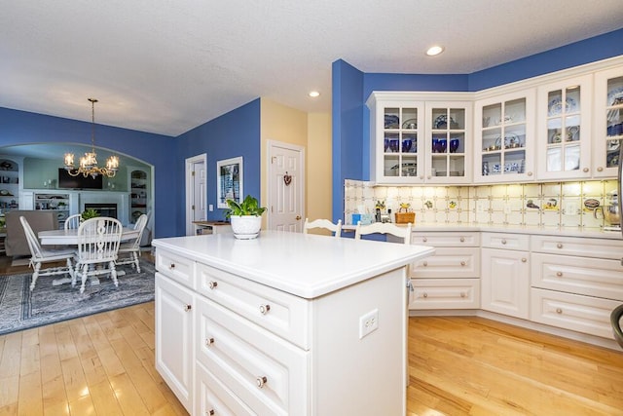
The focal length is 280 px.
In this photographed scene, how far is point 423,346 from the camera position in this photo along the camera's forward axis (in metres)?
2.20

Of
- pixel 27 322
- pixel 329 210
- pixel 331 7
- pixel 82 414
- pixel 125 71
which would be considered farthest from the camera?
pixel 329 210

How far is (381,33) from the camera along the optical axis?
2473 millimetres

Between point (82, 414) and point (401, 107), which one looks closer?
point (82, 414)

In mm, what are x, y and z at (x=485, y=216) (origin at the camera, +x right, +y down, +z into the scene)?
(1936, 98, 3143)

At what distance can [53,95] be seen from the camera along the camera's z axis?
3.90 metres

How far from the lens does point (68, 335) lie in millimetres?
2375

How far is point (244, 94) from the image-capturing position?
3902mm

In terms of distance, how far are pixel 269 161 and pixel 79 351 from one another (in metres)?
2.86

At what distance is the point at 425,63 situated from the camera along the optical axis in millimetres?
3004

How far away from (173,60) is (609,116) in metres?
4.08

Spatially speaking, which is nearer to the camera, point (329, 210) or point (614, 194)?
point (614, 194)

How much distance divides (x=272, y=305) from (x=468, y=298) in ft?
8.27

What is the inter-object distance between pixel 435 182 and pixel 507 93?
1.08m

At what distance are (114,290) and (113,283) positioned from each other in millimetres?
361

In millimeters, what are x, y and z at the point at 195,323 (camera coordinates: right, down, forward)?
(-536, 534, 1301)

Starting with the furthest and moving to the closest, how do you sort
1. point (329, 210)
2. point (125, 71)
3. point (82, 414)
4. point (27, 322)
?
1. point (329, 210)
2. point (125, 71)
3. point (27, 322)
4. point (82, 414)

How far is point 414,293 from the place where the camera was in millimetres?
2766

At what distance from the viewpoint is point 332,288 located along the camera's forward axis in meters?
0.83

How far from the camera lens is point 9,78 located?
3350mm

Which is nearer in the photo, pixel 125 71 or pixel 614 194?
pixel 614 194

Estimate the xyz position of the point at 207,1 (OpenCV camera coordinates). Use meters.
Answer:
(-0.77, -1.54, 2.11)

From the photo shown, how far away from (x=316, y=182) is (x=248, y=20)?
2.71 m
